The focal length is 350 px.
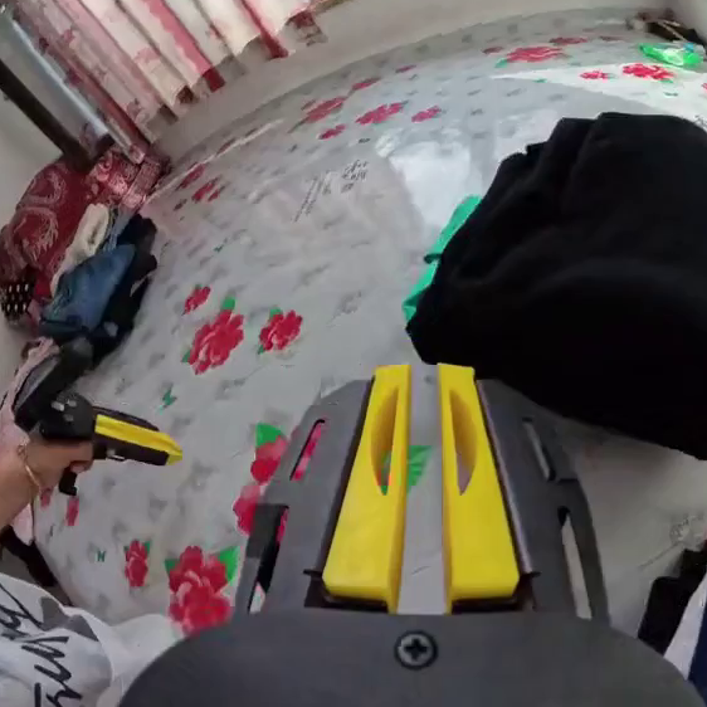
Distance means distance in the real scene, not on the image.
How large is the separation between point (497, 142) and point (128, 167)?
199.8 cm

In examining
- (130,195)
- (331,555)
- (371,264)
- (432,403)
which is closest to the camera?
(331,555)

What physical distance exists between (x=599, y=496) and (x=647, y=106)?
0.768 meters

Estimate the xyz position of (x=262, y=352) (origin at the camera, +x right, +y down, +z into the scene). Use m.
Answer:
(-0.138, -0.002, 0.530)

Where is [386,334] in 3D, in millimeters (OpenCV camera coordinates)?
(41, -24, 437)

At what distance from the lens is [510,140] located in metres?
0.550

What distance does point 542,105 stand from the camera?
1.908 feet

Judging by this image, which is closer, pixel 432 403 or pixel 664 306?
pixel 664 306

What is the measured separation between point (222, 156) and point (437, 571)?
1648mm

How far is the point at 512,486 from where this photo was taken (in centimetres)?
6.9

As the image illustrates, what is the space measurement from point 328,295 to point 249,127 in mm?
1387

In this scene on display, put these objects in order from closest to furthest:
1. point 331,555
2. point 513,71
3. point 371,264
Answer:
point 331,555 < point 371,264 < point 513,71

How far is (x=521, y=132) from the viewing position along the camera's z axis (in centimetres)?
55.0

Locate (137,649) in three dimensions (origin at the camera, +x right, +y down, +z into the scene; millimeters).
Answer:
(-336, 414, 354)

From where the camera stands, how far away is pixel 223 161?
51.22 inches

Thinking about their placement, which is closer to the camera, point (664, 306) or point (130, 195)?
point (664, 306)

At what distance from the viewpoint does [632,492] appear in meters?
0.221

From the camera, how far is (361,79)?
1160mm

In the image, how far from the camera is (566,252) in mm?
204

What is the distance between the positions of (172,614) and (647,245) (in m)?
0.634

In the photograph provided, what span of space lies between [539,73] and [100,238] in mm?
1381

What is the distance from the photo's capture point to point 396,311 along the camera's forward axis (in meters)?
0.445

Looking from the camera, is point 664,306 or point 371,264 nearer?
point 664,306
